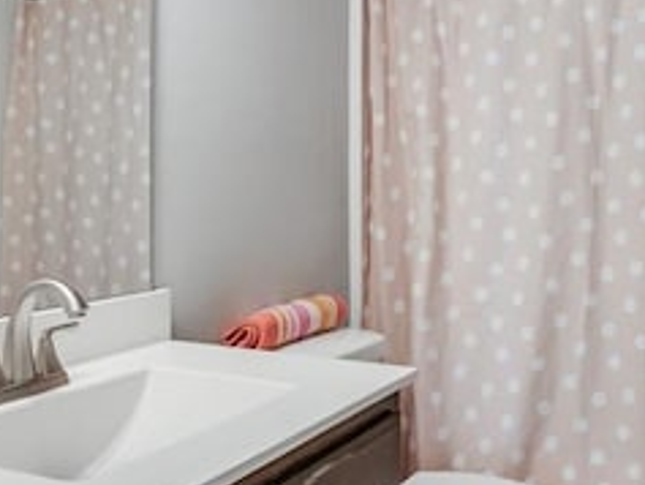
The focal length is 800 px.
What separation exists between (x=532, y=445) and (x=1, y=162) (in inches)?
57.5

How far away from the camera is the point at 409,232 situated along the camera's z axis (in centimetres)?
226

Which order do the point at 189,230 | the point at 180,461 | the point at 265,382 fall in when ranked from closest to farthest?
the point at 180,461 → the point at 265,382 → the point at 189,230

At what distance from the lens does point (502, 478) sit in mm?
2085

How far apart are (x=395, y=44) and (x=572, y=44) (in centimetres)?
51

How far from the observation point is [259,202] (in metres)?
1.97

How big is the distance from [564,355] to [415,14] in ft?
3.36

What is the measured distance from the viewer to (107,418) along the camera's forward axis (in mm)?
1386

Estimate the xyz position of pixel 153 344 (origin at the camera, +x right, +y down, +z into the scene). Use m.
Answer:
(-0.33, 0.20, 1.67)

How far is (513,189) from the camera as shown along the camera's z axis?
2.09 m

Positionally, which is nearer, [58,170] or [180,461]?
[180,461]

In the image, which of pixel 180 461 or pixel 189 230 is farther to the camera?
pixel 189 230

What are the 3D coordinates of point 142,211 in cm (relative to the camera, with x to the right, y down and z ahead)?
(-35, -7, 167)

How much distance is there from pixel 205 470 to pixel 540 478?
4.50 ft

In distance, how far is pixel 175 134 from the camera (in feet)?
5.66

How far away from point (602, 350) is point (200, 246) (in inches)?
40.9

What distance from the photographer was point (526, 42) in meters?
2.05

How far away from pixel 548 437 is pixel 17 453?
53.1 inches

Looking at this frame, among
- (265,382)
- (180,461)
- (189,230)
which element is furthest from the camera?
(189,230)

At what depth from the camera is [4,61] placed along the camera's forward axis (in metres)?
1.40

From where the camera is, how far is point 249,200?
193 centimetres

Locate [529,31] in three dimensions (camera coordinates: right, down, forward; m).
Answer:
(0.55, -0.56, 2.05)
